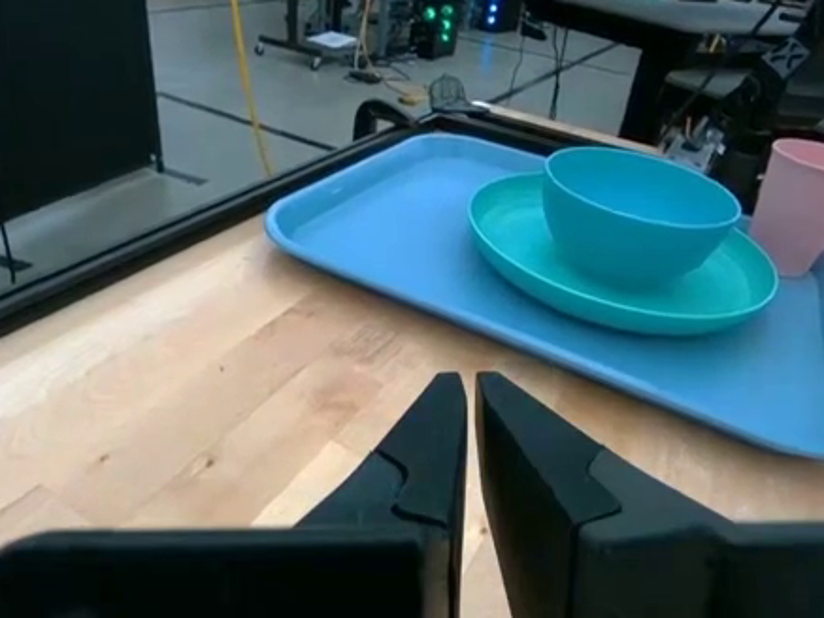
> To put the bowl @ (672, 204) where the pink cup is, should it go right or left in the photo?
right
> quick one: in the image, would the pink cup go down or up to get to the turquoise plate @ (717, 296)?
down
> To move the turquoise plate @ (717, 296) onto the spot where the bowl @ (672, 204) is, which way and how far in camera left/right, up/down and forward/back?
2.1 cm left; 7.7 cm up; 3.3 cm forward
